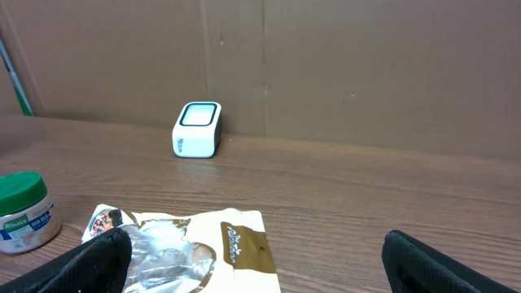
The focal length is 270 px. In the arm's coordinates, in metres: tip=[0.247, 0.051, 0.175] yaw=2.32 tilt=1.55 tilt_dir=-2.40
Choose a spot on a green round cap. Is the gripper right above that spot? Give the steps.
Green round cap: pixel (22, 185)
Going straight down, the gripper lands: below the image
Gap right in the image ≈ -0.292 m
Gap up in the image ≈ 0.196 m
Image right, in the arm's axes = (cos(yaw), sin(yaw)) = (cos(2.32), sin(2.32)) = (-0.681, 0.732)
Image up, in the arm's axes = (-sin(yaw), cos(yaw)) = (-0.732, -0.681)
Move = gap right * image right + gap up * image up = -0.292 * (-0.681, 0.732) + 0.196 * (-0.732, -0.681) = (0.055, -0.347) m
Goal = tip + move = (0.247, 0.051) + (0.055, -0.347) = (0.302, -0.296) m
Distance to move = sqrt(0.055^2 + (-0.347)^2) = 0.351 m
Lined up (within 0.02 m)? 0.351 >= 0.02, so no
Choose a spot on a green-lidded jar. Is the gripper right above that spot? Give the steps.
Green-lidded jar: pixel (29, 220)
Going straight down, the gripper lands: below the image
Gap right in the image ≈ -0.284 m
Gap up in the image ≈ 0.179 m
Image right, in the arm's axes = (cos(yaw), sin(yaw)) = (cos(2.32), sin(2.32)) = (-0.681, 0.732)
Image up, in the arm's axes = (-sin(yaw), cos(yaw)) = (-0.732, -0.681)
Move = gap right * image right + gap up * image up = -0.284 * (-0.681, 0.732) + 0.179 * (-0.732, -0.681) = (0.062, -0.330) m
Goal = tip + move = (0.247, 0.051) + (0.062, -0.330) = (0.309, -0.279) m
Distance to move = sqrt(0.062^2 + (-0.330)^2) = 0.336 m
Lined up (within 0.02 m)? 0.336 >= 0.02, so no
